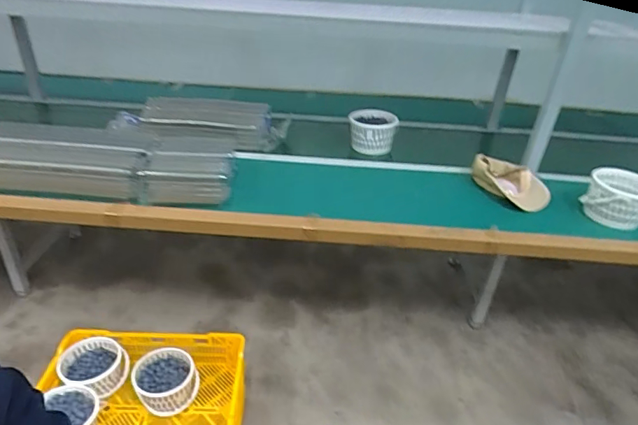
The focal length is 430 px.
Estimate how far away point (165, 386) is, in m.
1.311
